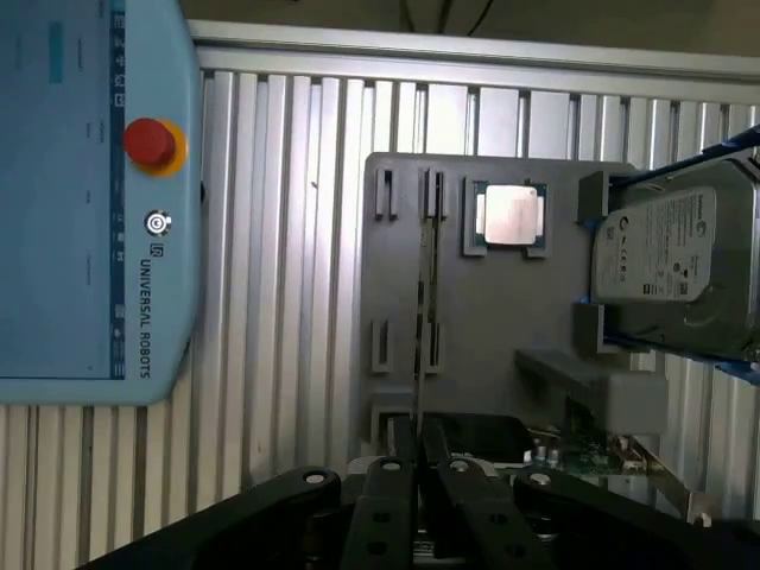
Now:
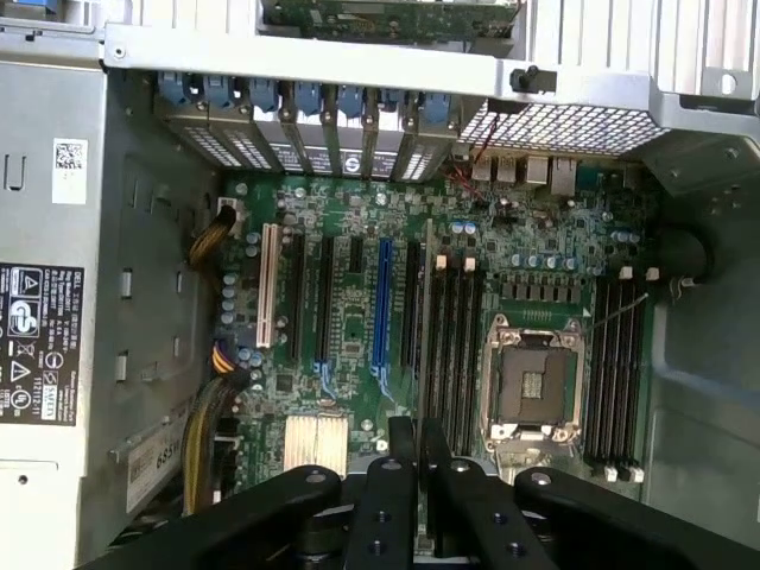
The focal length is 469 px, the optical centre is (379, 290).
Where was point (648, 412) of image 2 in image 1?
out of view
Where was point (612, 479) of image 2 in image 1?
out of view
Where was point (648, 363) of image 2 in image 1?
out of view
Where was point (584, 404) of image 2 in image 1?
out of view
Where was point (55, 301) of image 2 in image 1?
out of view
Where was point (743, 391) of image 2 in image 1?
out of view
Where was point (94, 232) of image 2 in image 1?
out of view
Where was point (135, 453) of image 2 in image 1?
out of view
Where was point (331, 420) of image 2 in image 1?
out of view
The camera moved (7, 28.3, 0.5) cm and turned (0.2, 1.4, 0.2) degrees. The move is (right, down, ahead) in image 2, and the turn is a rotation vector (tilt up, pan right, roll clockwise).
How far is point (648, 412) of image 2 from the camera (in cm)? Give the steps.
Same point in image 1: out of view, so can't triangulate
Estimated depth ≈ 34.9 cm
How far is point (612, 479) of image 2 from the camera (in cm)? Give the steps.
Same point in image 1: out of view, so can't triangulate
Estimated depth ≈ 33.3 cm
